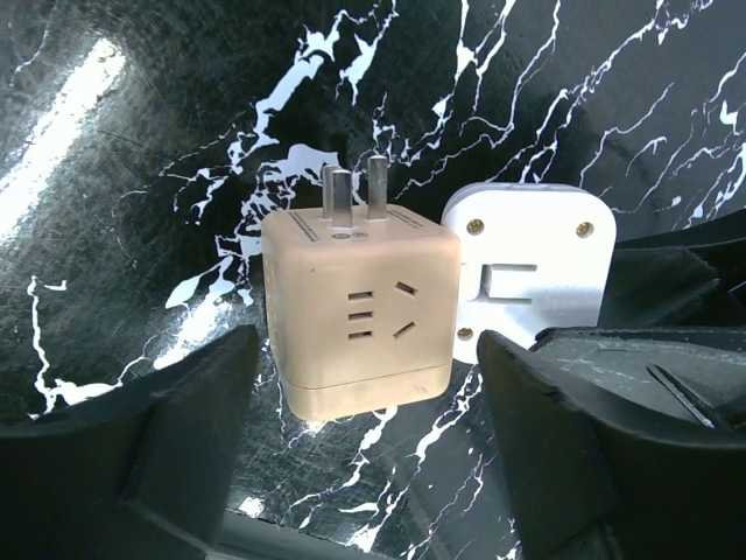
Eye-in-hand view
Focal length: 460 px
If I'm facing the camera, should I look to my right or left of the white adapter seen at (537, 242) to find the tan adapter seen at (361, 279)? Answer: Right.
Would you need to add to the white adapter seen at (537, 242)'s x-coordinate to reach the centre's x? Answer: No.
